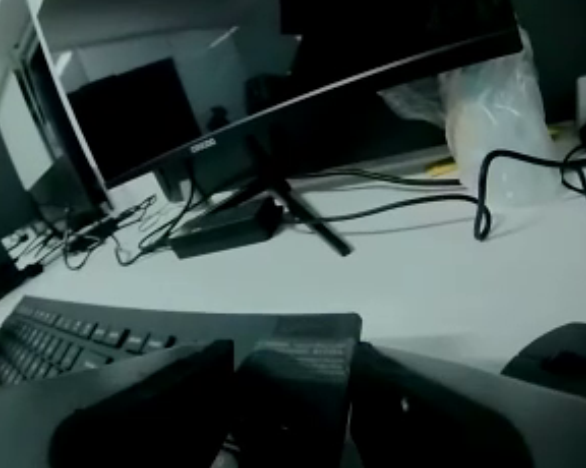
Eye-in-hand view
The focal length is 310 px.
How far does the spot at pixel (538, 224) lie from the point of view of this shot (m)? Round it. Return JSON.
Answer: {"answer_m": 0.17}
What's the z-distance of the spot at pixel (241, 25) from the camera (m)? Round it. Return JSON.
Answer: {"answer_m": 0.23}
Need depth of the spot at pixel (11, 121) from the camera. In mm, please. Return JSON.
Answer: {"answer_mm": 1491}
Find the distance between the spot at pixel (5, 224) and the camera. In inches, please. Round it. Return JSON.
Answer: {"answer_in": 27}
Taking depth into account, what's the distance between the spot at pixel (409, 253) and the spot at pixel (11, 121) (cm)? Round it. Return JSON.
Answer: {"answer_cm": 243}
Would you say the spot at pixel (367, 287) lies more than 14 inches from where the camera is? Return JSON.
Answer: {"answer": false}
